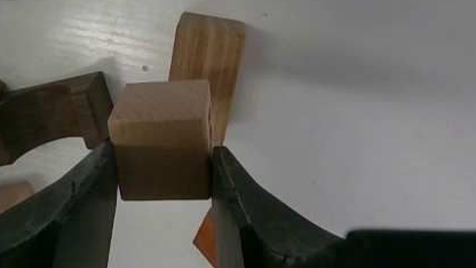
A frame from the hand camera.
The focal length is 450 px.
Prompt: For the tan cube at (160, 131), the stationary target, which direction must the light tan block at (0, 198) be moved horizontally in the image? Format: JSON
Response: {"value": "right"}

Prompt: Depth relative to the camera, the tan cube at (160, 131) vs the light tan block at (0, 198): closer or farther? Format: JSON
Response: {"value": "closer"}

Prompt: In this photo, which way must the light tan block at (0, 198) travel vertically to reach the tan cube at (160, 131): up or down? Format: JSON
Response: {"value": "up"}

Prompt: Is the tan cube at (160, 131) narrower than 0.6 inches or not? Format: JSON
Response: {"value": false}

